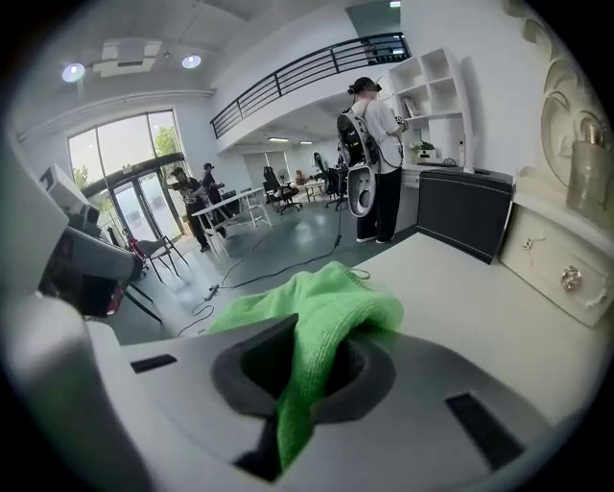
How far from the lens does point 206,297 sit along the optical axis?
1320 millimetres

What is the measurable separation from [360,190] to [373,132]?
525 mm

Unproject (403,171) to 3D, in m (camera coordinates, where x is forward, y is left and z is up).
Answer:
(1.121, -0.916, 0.672)

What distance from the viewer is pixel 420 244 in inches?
6.93

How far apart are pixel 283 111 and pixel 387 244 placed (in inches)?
150.82

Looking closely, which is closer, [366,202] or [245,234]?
[366,202]

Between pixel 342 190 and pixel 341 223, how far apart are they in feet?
2.671

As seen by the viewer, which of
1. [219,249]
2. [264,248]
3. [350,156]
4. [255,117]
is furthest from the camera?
[255,117]

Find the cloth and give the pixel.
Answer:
(321, 322)

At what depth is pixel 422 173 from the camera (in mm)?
159

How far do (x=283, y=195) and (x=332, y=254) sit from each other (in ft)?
6.715

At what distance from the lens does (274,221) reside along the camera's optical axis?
300.6cm

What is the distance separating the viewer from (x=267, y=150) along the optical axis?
4.560m

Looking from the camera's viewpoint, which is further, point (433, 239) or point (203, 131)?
point (203, 131)

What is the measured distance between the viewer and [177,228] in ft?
12.019

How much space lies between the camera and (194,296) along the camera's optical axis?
1.389 meters

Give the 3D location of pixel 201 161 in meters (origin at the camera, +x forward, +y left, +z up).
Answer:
(3.621, 3.254, 2.560)

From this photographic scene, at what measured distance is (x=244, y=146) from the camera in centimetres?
426.6
